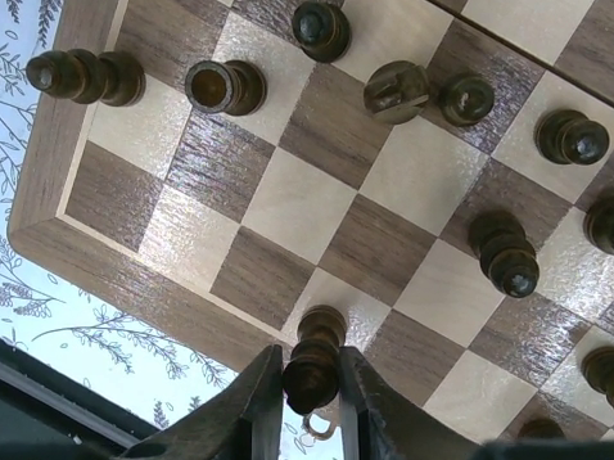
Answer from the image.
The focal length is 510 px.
Operator: In a per-half count of items, which half's total, right or left, does the dark brown pawn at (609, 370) not add to?
Robot: left
Operator: Relative to the dark brown pawn, which way, left or right in the camera view, is the gripper's sideways misalignment?
Robot: left
